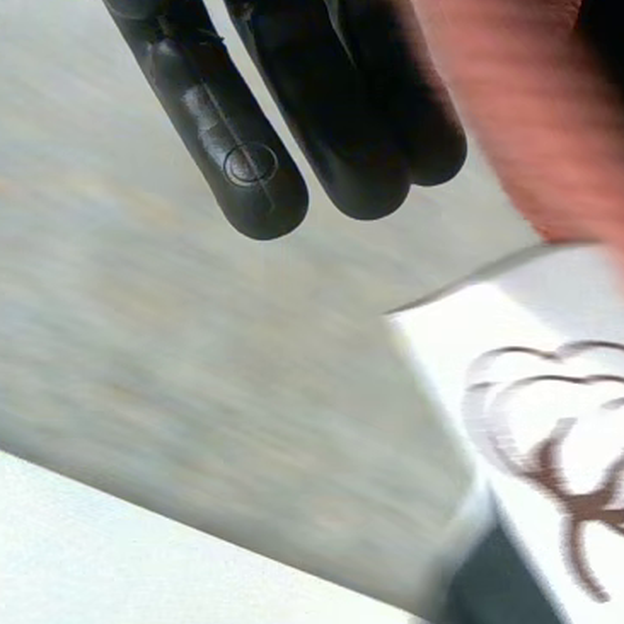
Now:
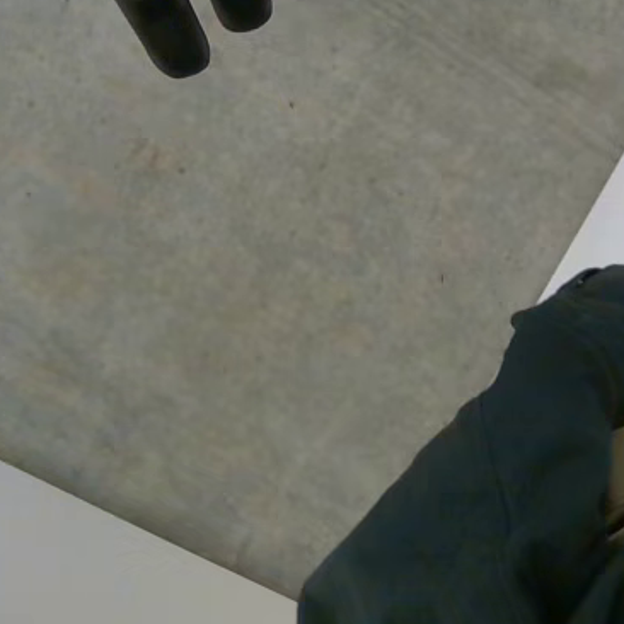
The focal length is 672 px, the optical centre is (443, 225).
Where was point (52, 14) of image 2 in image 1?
[104, 41]
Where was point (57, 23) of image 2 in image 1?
[110, 49]
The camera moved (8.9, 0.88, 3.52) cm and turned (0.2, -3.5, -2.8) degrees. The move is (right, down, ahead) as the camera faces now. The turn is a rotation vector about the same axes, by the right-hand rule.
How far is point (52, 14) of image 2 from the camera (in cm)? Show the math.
Same point in image 1: (104, 41)
Lens distortion: small
Without the rotation = (104, 41) rotated by (-0.2, 3.5, 2.8) degrees = (163, 34)
Shift in x = 163 − 52 = 111 px
Pixels from centre = 163 − 443 = -280 px
Depth = (focal length × move right − pixels from centre × move ahead) ÷ shift = (672 × 8.9 − (-280) × 3.52) ÷ 111 = (5980.8 − (-985.6)) ÷ 111 = 6966.4 ÷ 111 = 62.8 cm
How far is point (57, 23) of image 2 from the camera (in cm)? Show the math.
Same point in image 1: (110, 49)
Lens distortion: small
Without the rotation = (110, 49) rotated by (-0.2, 3.5, 2.8) degrees = (169, 42)
Shift in x = 169 − 57 = 112 px
Pixels from centre = 169 − 443 = -274 px
Depth = (focal length × move right − pixels from centre × move ahead) ÷ shift = (672 × 8.9 − (-274) × 3.52) ÷ 112 = (5980.8 − (-964.48)) ÷ 112 = 6945.28 ÷ 112 = 62.0 cm
